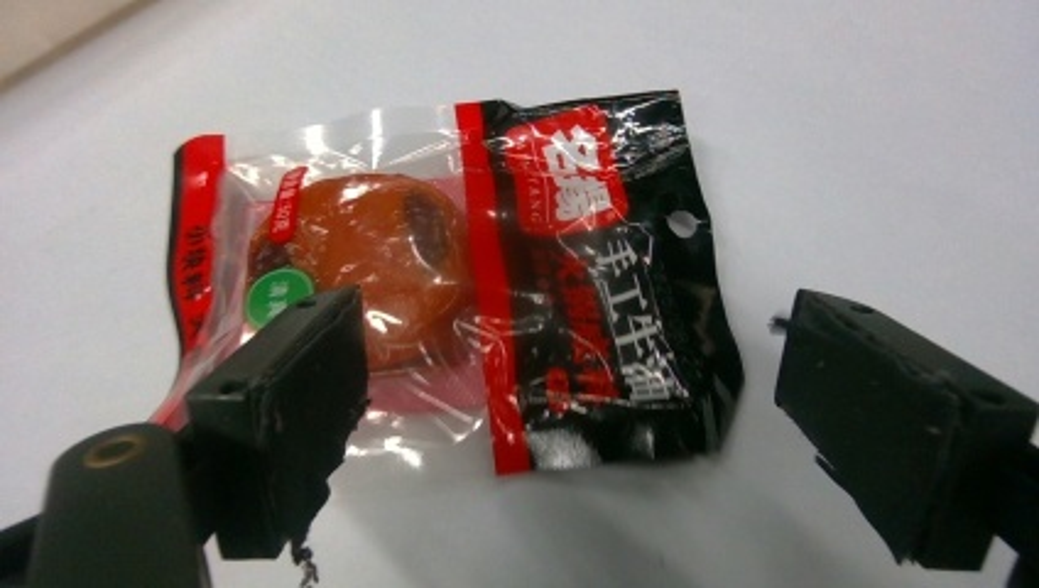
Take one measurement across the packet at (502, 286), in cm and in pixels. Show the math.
True size ≈ 14.9 cm
Edge pixels: (173, 304), (714, 275)
Size in the image = √((714 - 173)² + (304 - 275)²) = 542 px
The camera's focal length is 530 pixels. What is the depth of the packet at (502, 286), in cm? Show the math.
Distance = focal length · true size / size in the image = 530 · 14.9 / 542 = 14.6 cm
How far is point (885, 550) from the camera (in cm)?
11.8
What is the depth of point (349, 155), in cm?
16.5
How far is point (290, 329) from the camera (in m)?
0.079
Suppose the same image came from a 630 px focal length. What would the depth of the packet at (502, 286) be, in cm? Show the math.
Distance = focal length · true size / size in the image = 630 · 14.9 / 542 = 17.3 cm
